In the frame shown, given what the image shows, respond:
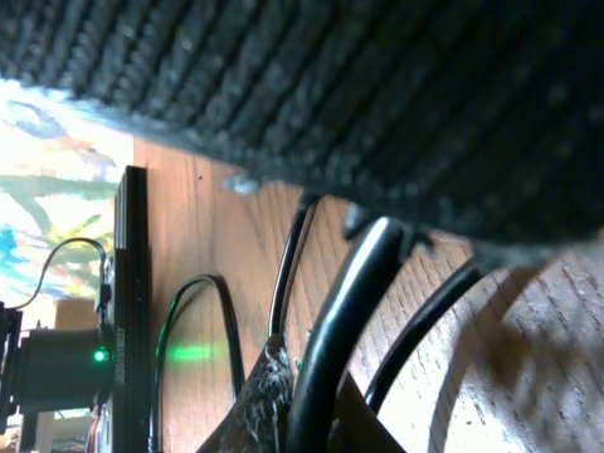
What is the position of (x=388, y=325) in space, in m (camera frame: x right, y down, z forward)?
(0.025, 0.029, 0.121)

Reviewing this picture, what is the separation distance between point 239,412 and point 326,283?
88 mm

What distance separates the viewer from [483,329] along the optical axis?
0.096 m

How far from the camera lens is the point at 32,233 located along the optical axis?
1.073 metres

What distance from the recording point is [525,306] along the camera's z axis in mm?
89

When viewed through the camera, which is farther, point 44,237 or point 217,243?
point 44,237

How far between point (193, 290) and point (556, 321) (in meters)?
0.220

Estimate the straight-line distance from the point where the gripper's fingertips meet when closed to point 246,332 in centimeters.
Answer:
10.5

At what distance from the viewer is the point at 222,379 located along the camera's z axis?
0.697 ft

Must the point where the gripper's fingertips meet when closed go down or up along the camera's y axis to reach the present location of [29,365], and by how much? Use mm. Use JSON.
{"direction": "down", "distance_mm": 69}

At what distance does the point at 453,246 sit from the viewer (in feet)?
0.347

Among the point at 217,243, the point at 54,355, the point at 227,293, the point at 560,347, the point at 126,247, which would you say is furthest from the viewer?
the point at 126,247

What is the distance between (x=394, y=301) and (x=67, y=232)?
47.20 inches

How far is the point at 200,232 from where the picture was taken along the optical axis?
0.266m

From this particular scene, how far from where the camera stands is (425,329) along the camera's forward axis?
10.9 centimetres

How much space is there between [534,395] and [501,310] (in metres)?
0.018

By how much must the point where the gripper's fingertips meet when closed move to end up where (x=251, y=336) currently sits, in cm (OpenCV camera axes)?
(-2.1, 1.7, 9.7)

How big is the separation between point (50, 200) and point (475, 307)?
112.2 cm

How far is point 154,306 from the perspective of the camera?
33.9 cm

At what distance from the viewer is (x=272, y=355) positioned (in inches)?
3.19

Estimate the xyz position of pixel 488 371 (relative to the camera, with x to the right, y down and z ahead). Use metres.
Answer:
(0.042, 0.033, 0.094)

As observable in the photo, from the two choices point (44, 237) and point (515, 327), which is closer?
point (515, 327)

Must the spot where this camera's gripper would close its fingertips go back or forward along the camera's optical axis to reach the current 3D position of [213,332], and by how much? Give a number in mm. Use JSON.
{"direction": "forward", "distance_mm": 135}

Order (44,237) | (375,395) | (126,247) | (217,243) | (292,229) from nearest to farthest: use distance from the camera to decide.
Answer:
(375,395) → (292,229) → (217,243) → (126,247) → (44,237)

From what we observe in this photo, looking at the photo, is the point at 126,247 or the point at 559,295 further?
the point at 126,247

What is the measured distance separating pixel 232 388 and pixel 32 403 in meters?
0.192

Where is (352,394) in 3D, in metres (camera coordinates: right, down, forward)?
(0.008, 0.027, 0.066)
